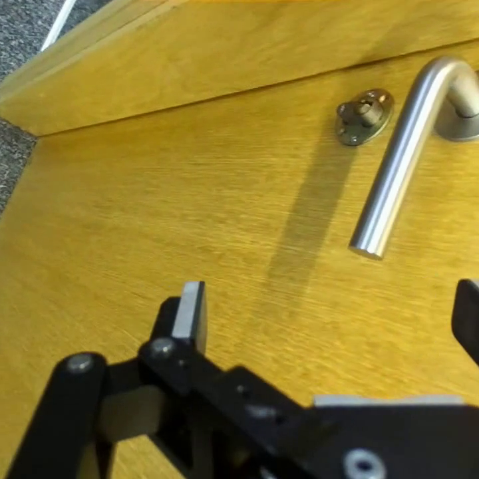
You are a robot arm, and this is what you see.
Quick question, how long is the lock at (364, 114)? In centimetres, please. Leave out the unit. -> 4.8
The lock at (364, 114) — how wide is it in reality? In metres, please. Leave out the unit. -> 0.032
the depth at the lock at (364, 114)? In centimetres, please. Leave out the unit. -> 33.0
